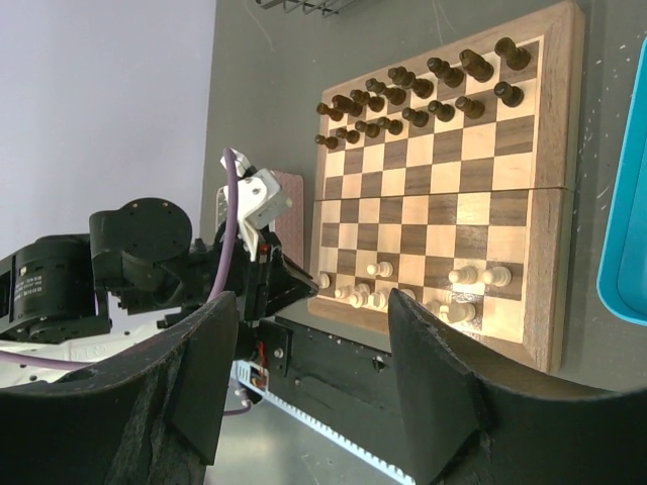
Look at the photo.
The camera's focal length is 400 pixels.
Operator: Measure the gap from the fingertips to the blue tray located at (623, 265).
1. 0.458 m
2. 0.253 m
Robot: 2. 0.253 m
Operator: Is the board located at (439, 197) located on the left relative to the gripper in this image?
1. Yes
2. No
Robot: 2. No
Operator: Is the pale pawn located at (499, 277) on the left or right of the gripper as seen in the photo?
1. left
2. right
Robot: 2. right
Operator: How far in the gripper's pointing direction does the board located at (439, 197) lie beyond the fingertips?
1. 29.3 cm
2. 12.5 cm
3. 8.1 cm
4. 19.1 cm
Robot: 4. 19.1 cm
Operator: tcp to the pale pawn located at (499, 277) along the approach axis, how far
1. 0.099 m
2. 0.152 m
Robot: 1. 0.099 m
